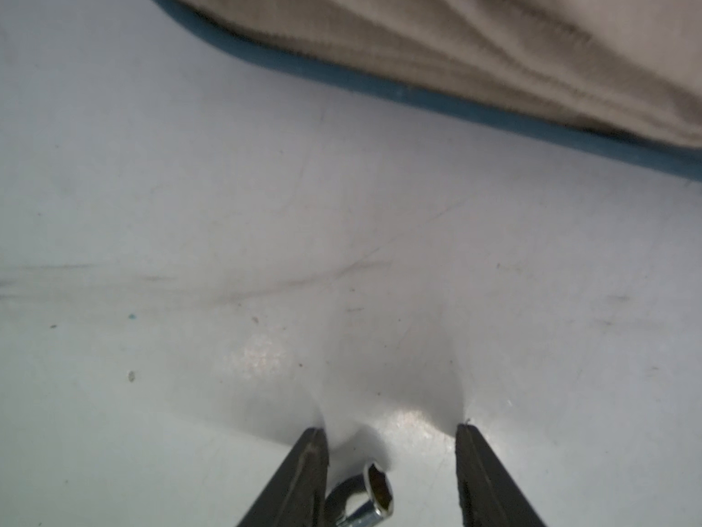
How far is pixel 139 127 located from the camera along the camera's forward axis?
0.079 meters

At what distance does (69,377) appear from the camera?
96 mm

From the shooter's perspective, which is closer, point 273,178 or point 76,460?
point 273,178

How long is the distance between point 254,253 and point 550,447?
10.9 cm

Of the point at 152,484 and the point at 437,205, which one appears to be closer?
the point at 437,205

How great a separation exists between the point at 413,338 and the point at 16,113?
0.110 metres

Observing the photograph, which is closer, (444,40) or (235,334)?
(444,40)

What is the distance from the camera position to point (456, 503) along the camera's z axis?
10.3 centimetres

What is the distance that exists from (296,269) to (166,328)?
4.0cm

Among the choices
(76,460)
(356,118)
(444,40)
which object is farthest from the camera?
(76,460)

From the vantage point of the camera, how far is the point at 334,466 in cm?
10.1

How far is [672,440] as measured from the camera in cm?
9.2

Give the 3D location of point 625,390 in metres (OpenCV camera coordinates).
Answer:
(0.087, 0.037, 0.089)

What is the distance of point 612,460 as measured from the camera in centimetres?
9.5

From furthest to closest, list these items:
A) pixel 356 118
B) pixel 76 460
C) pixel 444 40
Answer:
pixel 76 460
pixel 356 118
pixel 444 40

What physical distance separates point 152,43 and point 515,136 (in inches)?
3.46

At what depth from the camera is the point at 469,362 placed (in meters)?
0.090

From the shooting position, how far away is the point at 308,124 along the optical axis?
0.076 metres

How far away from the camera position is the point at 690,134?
0.189 ft

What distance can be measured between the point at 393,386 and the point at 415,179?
5.8cm

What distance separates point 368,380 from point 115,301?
0.240 ft

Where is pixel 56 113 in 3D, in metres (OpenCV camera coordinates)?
(-0.068, -0.033, 0.079)

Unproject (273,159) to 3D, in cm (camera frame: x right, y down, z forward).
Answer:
(-1.9, -2.4, 7.9)
